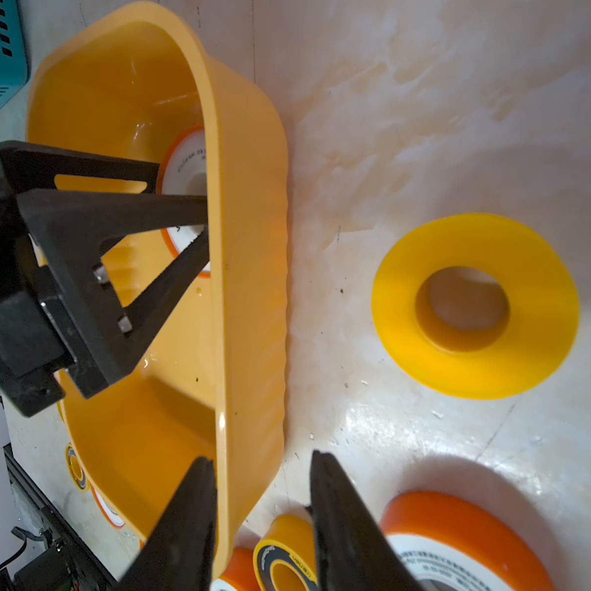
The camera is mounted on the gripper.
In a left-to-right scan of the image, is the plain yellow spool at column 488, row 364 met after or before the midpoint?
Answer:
after
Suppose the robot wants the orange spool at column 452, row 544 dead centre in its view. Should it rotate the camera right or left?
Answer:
right
